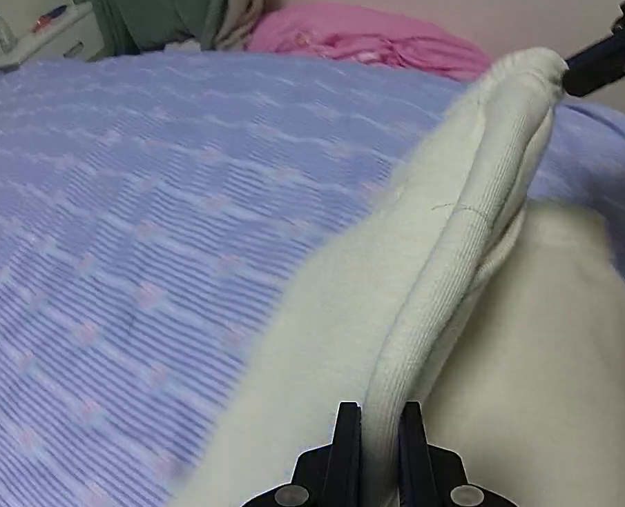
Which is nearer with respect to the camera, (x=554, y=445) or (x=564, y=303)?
(x=554, y=445)

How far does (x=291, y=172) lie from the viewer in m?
0.361

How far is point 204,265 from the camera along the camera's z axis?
1.033 ft

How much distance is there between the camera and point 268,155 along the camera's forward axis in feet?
1.246

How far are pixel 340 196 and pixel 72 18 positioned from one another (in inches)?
72.98

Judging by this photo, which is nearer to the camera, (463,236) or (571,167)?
(463,236)

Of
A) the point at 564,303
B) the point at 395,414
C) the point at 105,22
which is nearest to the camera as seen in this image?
the point at 395,414

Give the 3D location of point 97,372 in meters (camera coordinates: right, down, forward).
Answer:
(-0.161, 0.081, 0.275)

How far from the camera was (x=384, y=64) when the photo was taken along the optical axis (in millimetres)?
1073

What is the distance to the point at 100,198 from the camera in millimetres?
393

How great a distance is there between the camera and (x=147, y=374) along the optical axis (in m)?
0.268

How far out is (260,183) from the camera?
359mm

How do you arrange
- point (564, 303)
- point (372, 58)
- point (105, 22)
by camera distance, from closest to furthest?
point (564, 303), point (372, 58), point (105, 22)

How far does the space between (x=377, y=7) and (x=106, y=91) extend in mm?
970

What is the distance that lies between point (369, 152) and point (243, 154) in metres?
0.116

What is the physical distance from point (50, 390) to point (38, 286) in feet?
0.366

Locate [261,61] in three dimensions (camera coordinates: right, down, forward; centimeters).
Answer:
(-7.1, -24.3, 50.0)

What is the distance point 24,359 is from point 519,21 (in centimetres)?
134.4

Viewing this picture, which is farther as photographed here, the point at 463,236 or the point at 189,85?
the point at 189,85

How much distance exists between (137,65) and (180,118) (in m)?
0.245

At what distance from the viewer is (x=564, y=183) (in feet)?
1.060

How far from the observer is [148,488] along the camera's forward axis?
22.1 centimetres

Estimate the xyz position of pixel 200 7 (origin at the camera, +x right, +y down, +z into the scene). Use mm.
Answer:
(-415, -855, 1262)
